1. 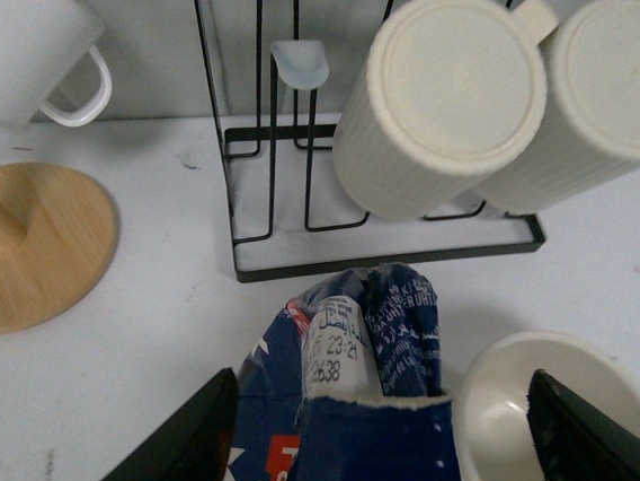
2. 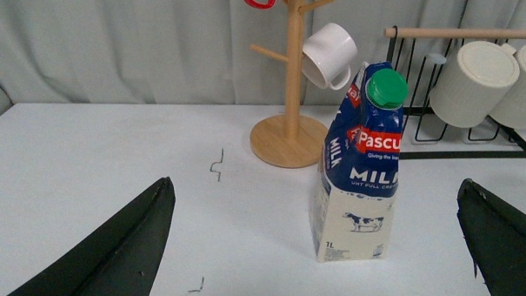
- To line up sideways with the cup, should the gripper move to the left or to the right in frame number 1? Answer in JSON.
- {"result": "left"}
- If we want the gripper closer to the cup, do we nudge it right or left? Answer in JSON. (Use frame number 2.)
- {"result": "right"}
